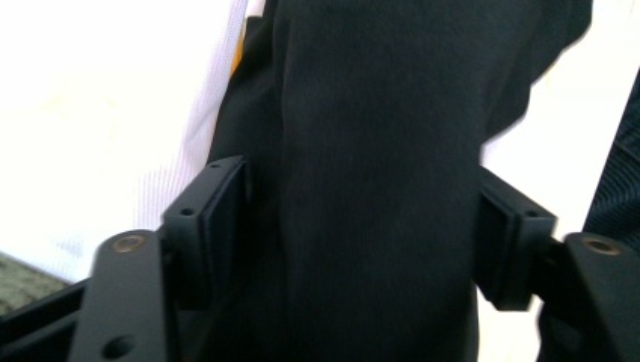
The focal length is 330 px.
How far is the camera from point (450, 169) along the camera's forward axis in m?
0.072

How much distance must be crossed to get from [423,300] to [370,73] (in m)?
0.052

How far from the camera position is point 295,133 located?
0.081 meters

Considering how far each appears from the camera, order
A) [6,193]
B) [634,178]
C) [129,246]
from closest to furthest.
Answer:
[129,246]
[6,193]
[634,178]

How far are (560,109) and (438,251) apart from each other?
155 mm

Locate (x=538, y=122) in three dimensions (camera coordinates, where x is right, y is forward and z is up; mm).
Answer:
(116, 173, 31)

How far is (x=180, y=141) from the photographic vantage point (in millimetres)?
151

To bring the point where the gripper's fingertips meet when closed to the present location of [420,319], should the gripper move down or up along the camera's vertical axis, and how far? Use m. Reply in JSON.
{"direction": "down", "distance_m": 0.022}

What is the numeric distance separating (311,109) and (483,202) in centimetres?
4.8

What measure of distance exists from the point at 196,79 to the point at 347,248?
0.120m

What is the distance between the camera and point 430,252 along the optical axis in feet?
0.233

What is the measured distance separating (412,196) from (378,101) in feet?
0.074

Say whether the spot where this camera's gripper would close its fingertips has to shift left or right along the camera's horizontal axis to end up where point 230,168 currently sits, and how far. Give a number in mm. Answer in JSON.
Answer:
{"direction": "left", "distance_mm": 36}

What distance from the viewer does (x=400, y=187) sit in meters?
0.073

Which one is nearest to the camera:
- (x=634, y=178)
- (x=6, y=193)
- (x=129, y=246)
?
(x=129, y=246)

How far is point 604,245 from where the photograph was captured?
0.216 feet

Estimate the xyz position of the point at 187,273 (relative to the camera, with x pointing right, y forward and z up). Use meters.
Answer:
(-0.030, 0.073, -0.021)

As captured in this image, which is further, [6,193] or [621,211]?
[621,211]

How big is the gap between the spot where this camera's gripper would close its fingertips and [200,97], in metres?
0.090

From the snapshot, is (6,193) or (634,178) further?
(634,178)

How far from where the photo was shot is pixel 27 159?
14.8 cm

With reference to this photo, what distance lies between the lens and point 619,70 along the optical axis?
0.579ft

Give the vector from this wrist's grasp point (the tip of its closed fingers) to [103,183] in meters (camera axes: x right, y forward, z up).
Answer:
(-0.109, 0.036, 0.007)

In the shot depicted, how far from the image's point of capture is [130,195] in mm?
150

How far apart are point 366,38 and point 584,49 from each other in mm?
172

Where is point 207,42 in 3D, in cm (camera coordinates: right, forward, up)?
(-5.2, 15.1, 6.4)

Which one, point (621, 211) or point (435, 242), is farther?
point (621, 211)
